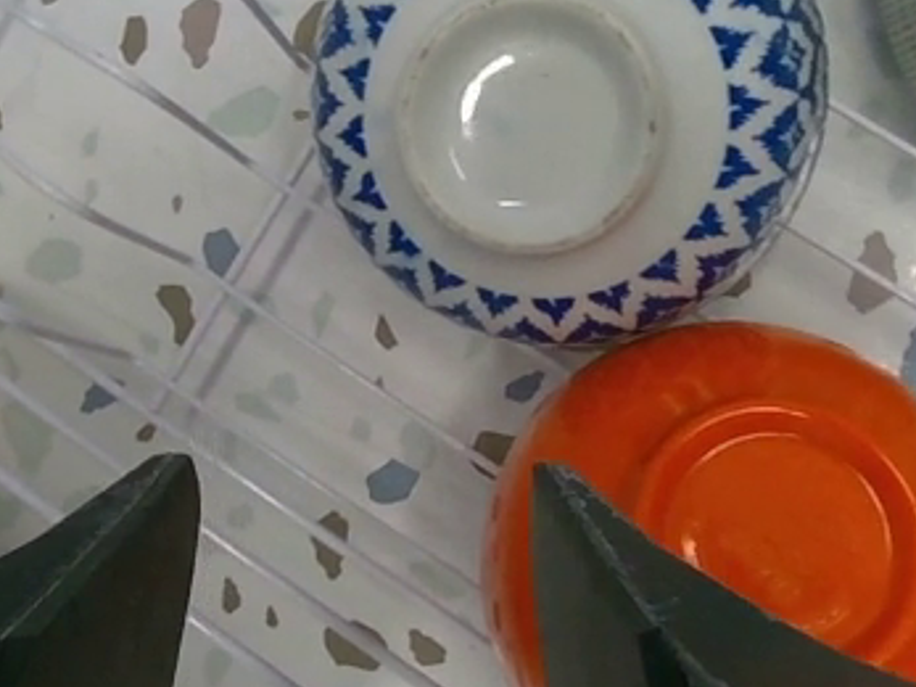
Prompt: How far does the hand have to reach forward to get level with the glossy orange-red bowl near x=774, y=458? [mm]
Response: 22

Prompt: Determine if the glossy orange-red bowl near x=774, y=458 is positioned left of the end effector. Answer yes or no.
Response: No

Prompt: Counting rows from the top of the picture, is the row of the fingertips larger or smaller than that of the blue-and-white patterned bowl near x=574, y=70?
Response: Larger

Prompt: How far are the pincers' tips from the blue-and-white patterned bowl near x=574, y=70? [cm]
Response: 8.5

